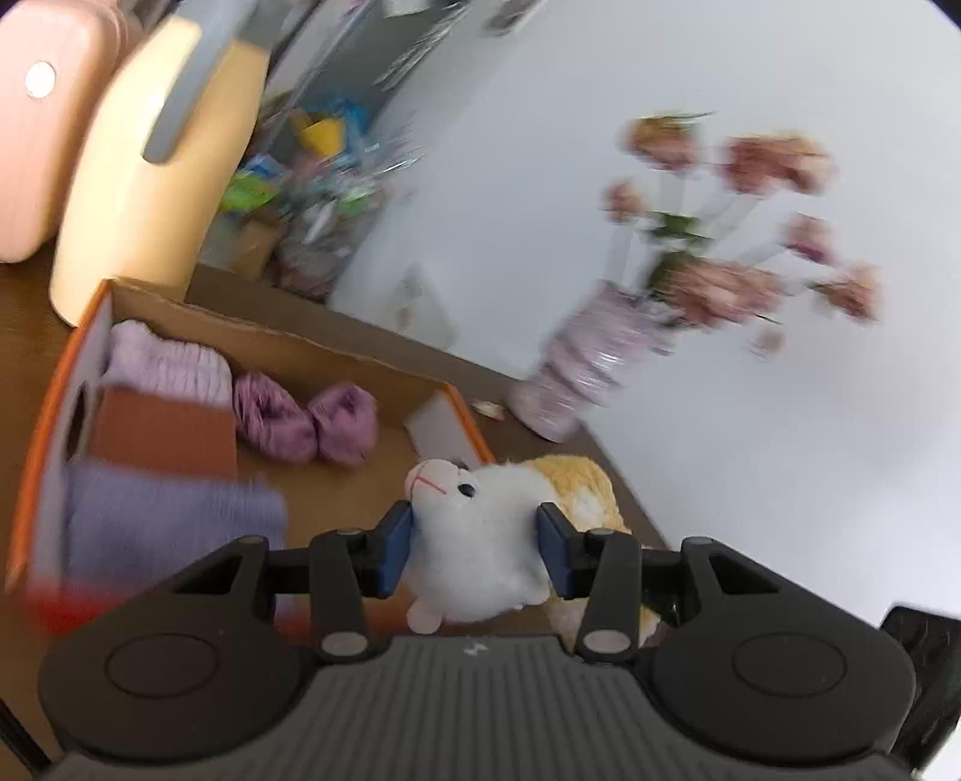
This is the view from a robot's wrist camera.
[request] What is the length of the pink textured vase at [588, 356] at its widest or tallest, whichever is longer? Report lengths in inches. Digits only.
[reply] 9.9
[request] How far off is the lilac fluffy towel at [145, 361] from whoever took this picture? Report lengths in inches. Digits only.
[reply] 9.4
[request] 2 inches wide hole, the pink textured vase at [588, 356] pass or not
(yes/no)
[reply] No.
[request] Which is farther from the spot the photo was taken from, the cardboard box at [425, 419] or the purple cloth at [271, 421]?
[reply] cardboard box
